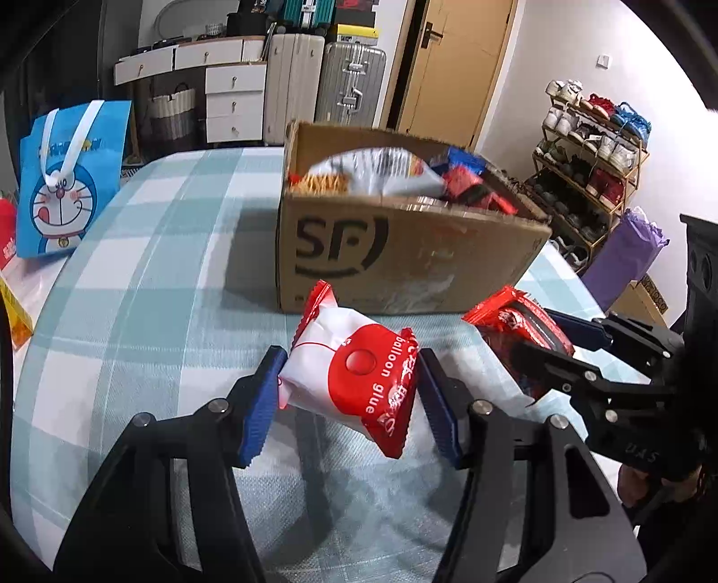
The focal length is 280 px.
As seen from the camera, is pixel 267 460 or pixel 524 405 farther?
pixel 524 405

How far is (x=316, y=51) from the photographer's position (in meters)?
1.41

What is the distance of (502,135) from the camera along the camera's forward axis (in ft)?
7.73

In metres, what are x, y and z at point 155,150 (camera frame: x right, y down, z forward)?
(-1.629, -1.096, 1.690)

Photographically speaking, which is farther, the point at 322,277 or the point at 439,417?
the point at 322,277

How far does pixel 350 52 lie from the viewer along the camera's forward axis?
56.48 inches

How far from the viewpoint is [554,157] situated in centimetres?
152.0

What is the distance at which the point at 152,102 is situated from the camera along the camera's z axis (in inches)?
52.99

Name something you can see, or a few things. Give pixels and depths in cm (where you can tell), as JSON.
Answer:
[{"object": "blue Doraemon bag", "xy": [67, 179]}, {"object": "shoe rack", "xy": [592, 148]}, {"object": "open SF cardboard box", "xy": [404, 255], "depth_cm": 22.3}]

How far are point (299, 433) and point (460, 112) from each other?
3.13m

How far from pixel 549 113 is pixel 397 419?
2399 millimetres

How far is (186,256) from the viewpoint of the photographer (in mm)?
299

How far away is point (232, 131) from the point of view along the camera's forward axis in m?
1.76

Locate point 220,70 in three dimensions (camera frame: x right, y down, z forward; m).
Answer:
(-0.917, -1.491, 1.352)

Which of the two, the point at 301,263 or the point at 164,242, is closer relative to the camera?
the point at 301,263

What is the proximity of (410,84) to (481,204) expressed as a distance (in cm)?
257.8

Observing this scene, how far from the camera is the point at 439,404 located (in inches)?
3.25

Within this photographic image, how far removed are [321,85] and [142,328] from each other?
80.96 inches
